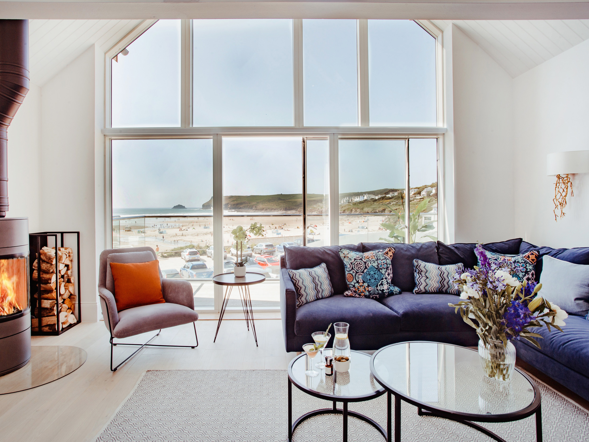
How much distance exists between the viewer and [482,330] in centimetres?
167

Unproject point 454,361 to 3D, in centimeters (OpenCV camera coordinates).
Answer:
(91, 80, 188)

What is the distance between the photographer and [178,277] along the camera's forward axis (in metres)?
3.99

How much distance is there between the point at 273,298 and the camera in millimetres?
4063

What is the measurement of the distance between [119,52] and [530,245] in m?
5.10

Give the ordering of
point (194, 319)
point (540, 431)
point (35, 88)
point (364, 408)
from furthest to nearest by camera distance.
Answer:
1. point (35, 88)
2. point (194, 319)
3. point (364, 408)
4. point (540, 431)

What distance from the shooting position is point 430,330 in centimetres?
272

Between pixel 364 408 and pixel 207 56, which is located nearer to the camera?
pixel 364 408

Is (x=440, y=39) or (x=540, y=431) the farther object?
(x=440, y=39)

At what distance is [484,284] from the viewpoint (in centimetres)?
164

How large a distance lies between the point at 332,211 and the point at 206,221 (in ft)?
5.14

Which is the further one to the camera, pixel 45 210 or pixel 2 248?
pixel 45 210

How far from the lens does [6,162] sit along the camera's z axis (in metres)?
2.57

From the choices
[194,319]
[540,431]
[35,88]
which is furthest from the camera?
[35,88]

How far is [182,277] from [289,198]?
1.67 metres

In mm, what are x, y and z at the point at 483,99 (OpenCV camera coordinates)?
(2246, -1455, 3959)

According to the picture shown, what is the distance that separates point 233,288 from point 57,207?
2.25 m

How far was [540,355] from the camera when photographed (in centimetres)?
231

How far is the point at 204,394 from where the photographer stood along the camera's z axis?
2222 millimetres

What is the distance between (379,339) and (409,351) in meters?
0.73

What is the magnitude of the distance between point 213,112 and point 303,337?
2823mm

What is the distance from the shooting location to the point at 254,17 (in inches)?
88.3

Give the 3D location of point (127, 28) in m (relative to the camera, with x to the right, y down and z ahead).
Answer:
(-1.98, -2.28, 3.75)
